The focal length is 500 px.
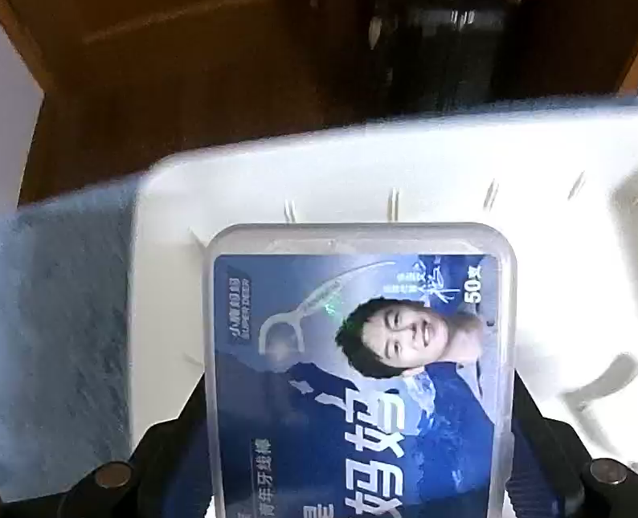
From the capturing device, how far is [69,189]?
1129 mm

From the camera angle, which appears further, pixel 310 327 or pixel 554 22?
pixel 554 22

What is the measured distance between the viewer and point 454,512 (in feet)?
0.267

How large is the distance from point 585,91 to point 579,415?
2.157 ft

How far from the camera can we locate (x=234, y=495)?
0.090 m

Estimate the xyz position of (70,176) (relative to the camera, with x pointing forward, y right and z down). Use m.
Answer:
(1.147, -0.643, -0.208)

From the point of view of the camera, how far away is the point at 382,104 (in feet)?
3.477

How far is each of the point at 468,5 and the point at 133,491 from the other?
2.842ft

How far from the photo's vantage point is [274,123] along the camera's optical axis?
1.157m

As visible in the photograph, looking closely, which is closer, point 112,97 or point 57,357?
point 57,357

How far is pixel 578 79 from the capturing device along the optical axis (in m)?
0.701

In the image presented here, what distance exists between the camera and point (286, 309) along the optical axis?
3.50 inches

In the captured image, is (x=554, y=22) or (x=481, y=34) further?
(x=481, y=34)

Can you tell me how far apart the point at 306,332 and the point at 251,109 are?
116.9 cm

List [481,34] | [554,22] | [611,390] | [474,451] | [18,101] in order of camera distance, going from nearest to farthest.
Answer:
1. [474,451]
2. [611,390]
3. [554,22]
4. [481,34]
5. [18,101]

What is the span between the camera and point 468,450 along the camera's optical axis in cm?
8.2

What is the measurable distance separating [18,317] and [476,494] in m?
0.316

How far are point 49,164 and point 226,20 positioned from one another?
598 mm

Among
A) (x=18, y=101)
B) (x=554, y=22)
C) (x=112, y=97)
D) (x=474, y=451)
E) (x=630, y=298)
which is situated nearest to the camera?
(x=474, y=451)

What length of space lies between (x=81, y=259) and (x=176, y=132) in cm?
94.4

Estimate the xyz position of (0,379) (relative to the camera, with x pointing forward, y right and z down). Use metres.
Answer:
(0.275, -0.215, 0.081)

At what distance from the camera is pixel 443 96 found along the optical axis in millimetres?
950

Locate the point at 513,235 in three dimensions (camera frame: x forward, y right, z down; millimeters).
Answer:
(283, 117, -14)
